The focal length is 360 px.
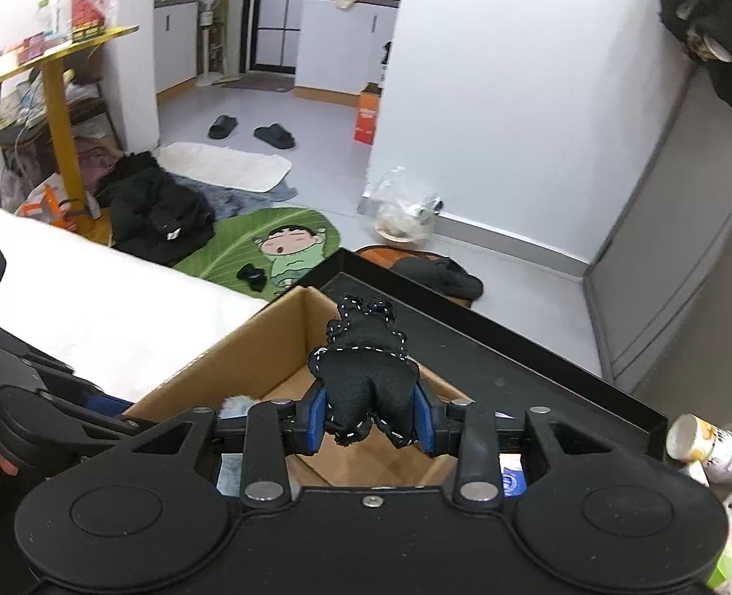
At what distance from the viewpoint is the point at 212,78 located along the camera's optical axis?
2.34 metres

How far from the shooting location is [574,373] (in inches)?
12.41

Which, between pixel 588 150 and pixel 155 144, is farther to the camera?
pixel 155 144

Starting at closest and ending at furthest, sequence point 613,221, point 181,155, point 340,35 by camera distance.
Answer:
1. point 613,221
2. point 181,155
3. point 340,35

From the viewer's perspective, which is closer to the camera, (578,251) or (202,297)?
(202,297)

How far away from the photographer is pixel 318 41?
1897 mm

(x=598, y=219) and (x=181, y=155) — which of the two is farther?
(x=181, y=155)

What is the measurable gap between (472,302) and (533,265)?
0.39 meters

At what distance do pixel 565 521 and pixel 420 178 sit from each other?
49.59 inches

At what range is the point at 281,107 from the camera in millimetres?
2014

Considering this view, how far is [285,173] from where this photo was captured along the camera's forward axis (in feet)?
4.71

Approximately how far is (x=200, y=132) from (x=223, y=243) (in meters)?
1.00

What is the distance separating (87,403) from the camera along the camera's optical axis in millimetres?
166

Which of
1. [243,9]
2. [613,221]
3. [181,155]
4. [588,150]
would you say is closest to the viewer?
[588,150]

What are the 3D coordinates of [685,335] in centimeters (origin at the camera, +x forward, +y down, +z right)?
(30.2, 4.4, 37.2)

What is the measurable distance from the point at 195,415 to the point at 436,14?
114.6 centimetres

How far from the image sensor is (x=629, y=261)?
0.98 meters

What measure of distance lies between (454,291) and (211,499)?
3.472 ft

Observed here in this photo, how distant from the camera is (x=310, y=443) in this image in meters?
0.09

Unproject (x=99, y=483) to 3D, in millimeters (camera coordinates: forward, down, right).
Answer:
(48, 35, -50)

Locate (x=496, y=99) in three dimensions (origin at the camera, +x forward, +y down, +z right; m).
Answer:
(0.954, -0.609, 0.399)

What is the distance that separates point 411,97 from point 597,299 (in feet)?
3.18

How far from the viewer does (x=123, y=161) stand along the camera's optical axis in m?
1.26
